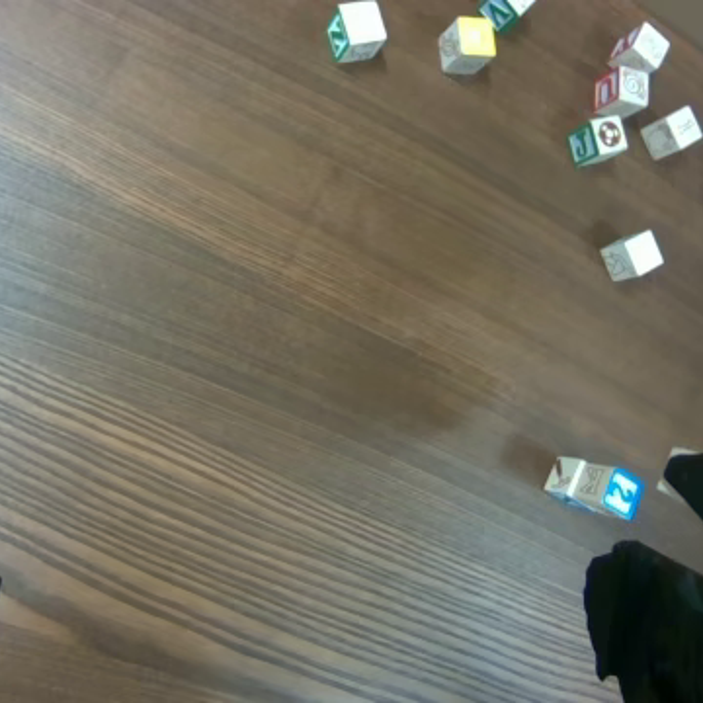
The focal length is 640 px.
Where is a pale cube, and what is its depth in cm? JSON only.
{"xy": [356, 30], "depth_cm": 45.3}
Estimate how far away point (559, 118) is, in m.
0.53
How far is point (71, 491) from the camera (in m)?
0.40
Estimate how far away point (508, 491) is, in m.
0.49
